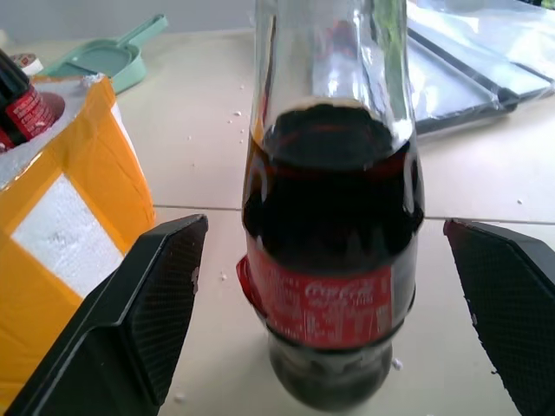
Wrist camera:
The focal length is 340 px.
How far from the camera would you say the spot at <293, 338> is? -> It's roughly 3.8 inches from the lens.
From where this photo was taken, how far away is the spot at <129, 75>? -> Roughly 16.0 inches from the viewpoint.
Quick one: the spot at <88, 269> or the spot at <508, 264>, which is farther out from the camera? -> The spot at <88, 269>, by depth.
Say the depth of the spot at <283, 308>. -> 3.6 inches, roughly.
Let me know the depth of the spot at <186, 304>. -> 3.2 inches or so.
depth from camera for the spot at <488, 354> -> Its depth is about 3.1 inches.
